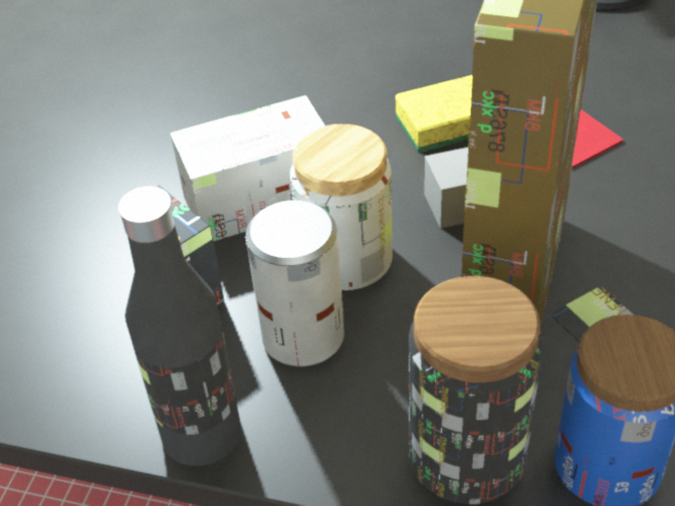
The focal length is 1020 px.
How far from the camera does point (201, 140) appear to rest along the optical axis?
34.69 inches

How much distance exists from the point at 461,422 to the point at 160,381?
0.650ft

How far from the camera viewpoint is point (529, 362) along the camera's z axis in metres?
0.622

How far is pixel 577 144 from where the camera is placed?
0.966 meters

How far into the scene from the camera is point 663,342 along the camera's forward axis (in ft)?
2.096

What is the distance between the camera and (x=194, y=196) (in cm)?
86.2

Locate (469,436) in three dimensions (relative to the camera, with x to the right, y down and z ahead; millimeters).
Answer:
(83, 115, 644)

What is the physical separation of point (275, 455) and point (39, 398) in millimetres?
195

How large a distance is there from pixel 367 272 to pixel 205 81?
346 millimetres

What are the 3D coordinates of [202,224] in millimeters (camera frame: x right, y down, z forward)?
(-105, -22, 791)

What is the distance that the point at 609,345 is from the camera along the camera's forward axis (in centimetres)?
63.9

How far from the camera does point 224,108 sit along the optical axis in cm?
103.7

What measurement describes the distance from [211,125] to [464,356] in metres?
0.383

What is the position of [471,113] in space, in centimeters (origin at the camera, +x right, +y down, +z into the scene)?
(8.0, -8.3, 60.9)

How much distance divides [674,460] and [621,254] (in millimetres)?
204

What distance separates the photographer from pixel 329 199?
77.9 centimetres

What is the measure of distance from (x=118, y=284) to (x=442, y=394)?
1.176ft

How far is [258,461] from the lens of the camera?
2.430 ft
